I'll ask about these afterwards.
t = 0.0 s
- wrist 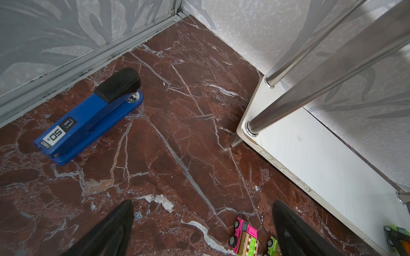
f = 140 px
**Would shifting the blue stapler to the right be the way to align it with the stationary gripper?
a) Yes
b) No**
a

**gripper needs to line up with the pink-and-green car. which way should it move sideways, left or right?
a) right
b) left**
a

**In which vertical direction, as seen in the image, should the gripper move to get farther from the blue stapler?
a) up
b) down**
b

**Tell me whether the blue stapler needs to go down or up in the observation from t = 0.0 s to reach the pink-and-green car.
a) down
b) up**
a

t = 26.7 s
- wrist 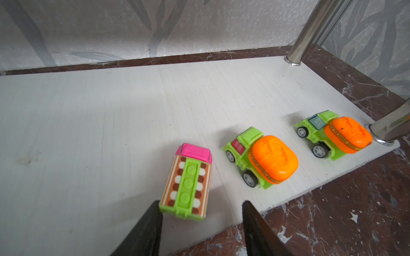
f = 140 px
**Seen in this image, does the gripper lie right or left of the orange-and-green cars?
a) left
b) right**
a

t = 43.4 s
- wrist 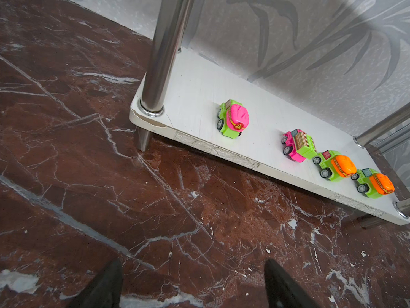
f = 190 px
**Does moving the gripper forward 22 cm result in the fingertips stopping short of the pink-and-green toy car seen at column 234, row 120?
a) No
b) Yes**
a

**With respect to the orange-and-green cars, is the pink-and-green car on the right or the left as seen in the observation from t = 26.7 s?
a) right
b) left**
b

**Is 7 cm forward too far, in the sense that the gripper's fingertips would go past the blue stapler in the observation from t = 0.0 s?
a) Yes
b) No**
b

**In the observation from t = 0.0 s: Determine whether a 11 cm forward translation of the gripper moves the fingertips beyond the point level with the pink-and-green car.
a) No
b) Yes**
b

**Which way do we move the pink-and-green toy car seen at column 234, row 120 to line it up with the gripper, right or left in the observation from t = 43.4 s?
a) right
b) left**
b

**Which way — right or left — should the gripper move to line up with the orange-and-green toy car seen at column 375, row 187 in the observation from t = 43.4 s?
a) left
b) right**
b

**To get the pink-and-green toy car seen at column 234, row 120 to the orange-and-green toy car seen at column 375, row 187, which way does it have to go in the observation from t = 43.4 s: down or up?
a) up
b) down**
b

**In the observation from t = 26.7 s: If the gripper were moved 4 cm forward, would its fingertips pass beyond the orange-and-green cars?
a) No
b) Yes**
b

